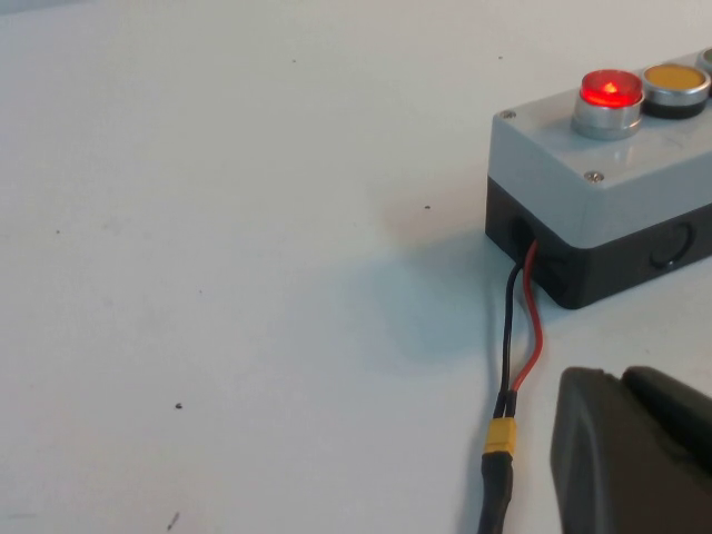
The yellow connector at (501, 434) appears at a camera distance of 9.7in.
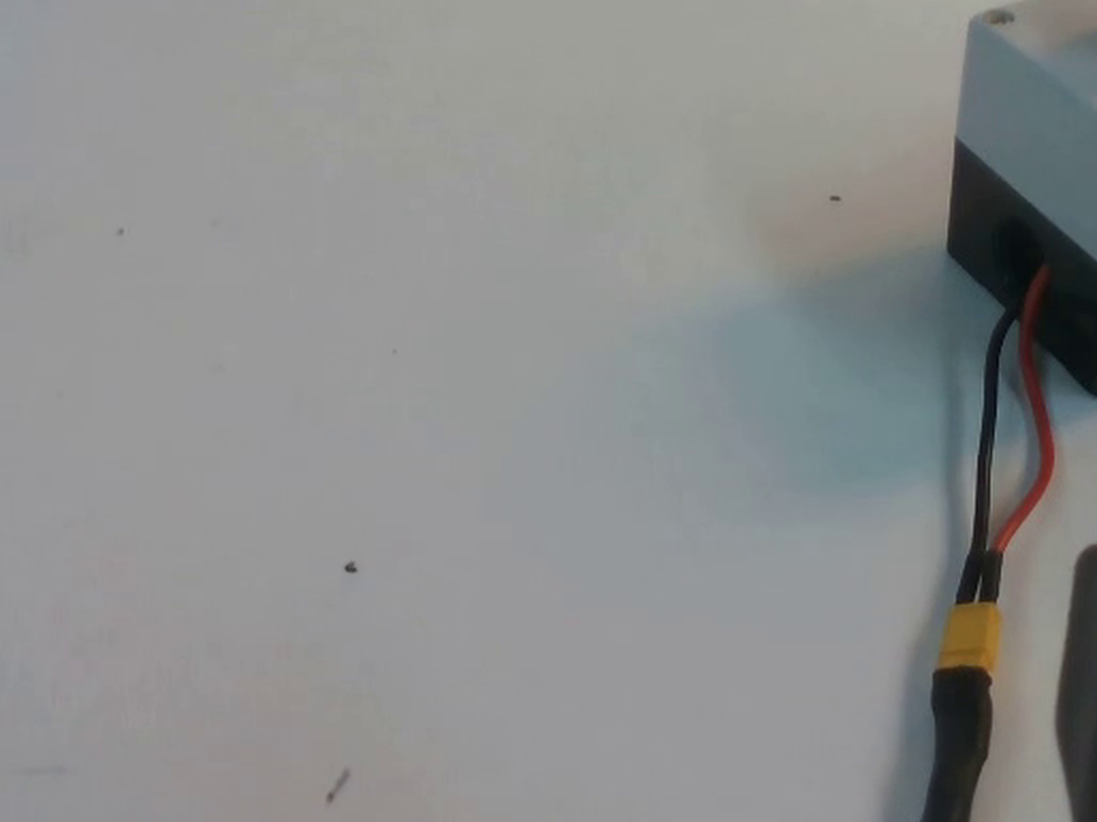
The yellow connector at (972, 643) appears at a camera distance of 9.6in.
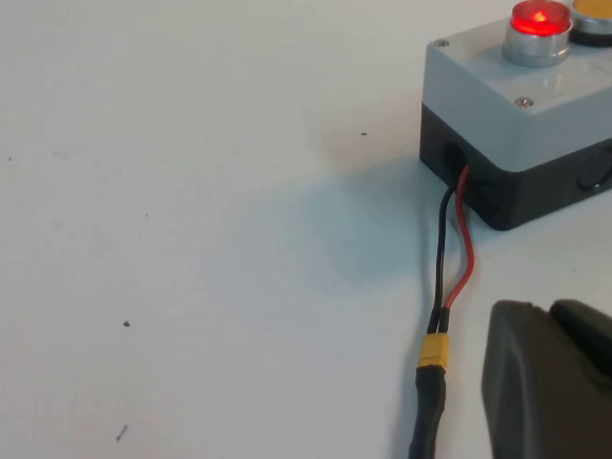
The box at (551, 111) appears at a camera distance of 9.8in.
